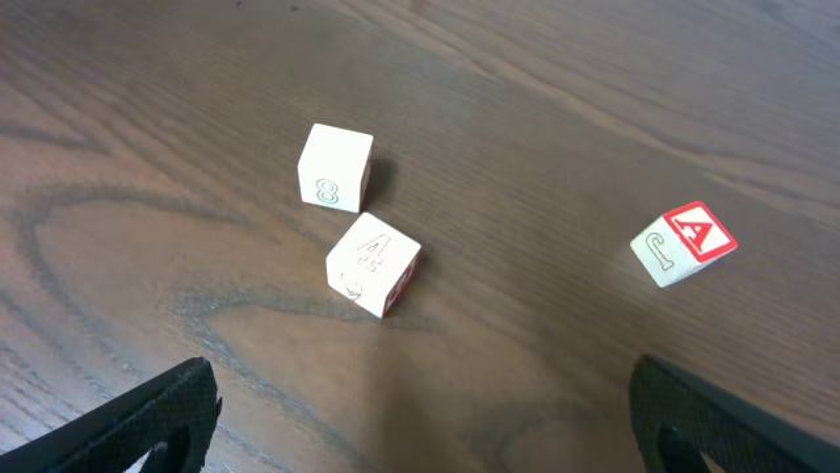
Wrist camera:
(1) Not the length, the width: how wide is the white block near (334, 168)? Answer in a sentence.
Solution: Measured across, the white block near (334, 168) comes to 3.1 cm.
